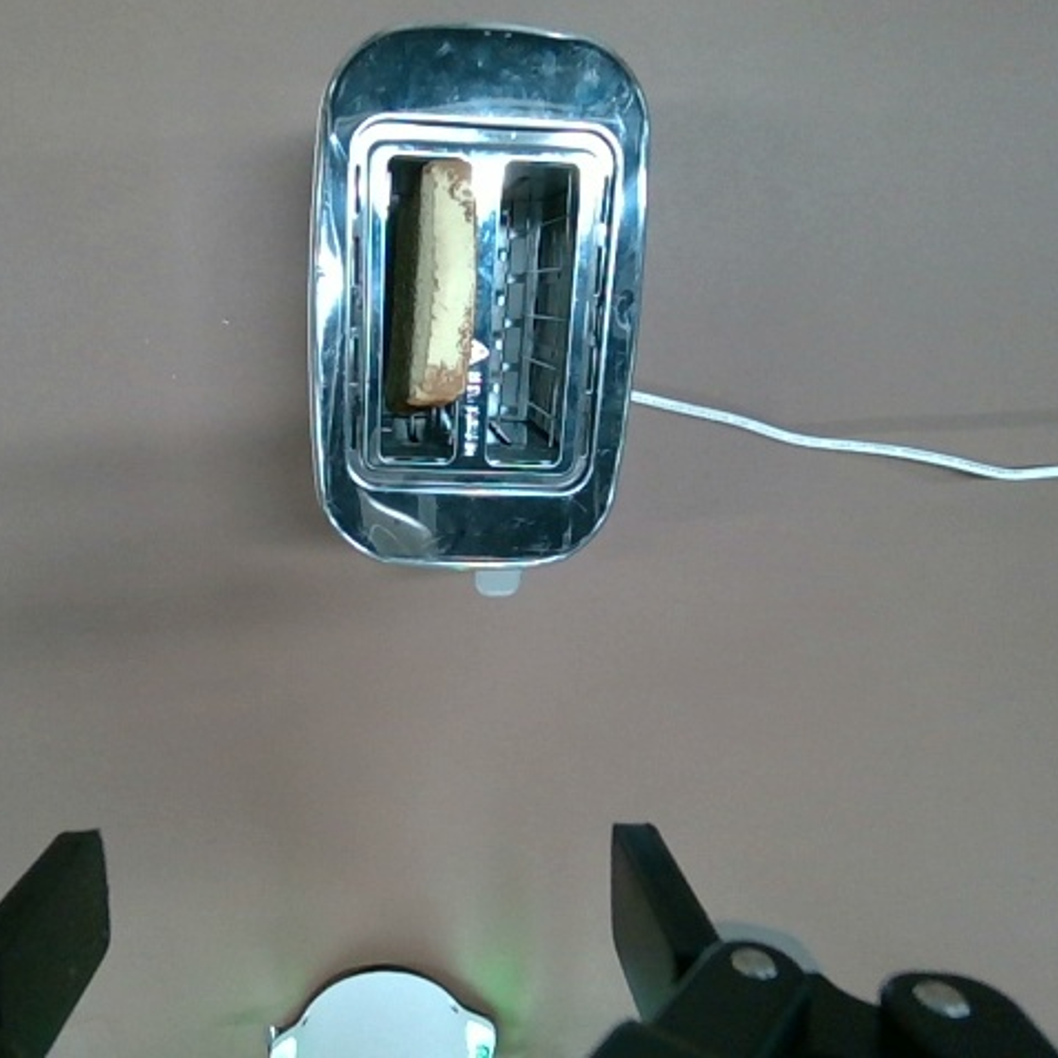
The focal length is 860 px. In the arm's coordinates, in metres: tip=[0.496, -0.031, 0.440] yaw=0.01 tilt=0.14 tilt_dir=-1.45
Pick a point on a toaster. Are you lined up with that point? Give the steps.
Toaster: pixel (479, 505)
Going straight down, the gripper lands at: (379, 518)
Offset right in the picture ≈ 0.048 m
Offset up in the picture ≈ 0.006 m
Picture right, in the arm's axes = (cos(yaw), sin(yaw)) = (cos(0.01), sin(0.01)) = (1.000, 0.010)
Picture up, in the arm's axes = (-sin(yaw), cos(yaw)) = (-0.010, 1.000)
Move = offset right * picture right + offset up * picture up = 0.048 * (1.000, 0.010) + 0.006 * (-0.010, 1.000) = (0.048, 0.006) m
Target = tip + move = (0.496, -0.031) + (0.048, 0.006) = (0.544, -0.025) m
Distance to move = sqrt(0.048^2 + 0.006^2) = 0.048 m
Lined up (within 0.02 m)? 0.048 >= 0.02, so no
